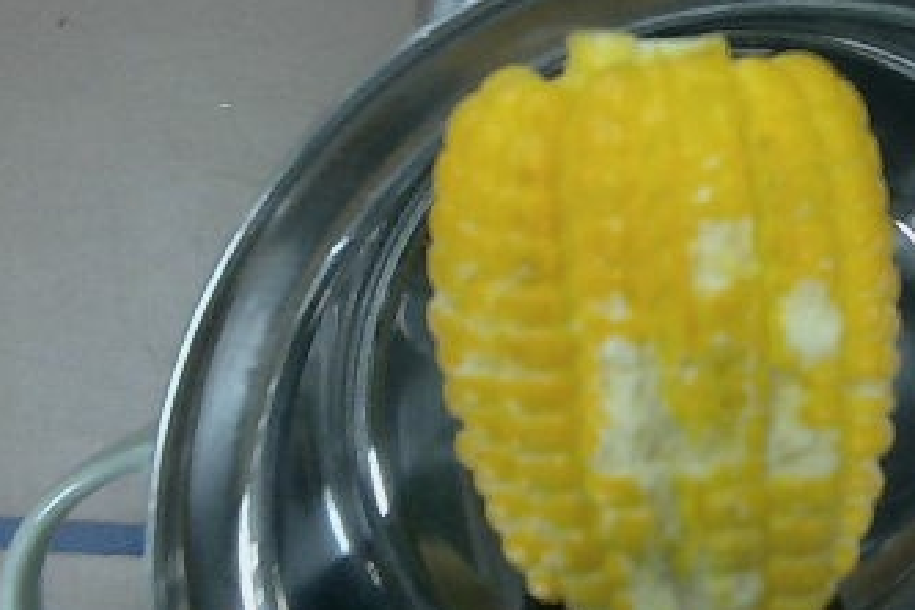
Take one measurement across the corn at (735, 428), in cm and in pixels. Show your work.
Real size ≈ 4.4 cm
Endpoints: (460, 428), (888, 428)
Apparent size = 888 - 460 = 428 px
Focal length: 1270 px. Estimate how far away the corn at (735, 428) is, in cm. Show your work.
Depth = focal length * real size / apparent size = 1270 * 4.4 / 428 = 13.1 cm
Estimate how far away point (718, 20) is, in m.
0.243
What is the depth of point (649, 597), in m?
0.127
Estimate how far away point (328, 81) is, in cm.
36.2
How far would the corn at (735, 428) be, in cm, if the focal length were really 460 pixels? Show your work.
Depth = focal length * real size / apparent size = 460 * 4.4 / 428 = 4.7 cm
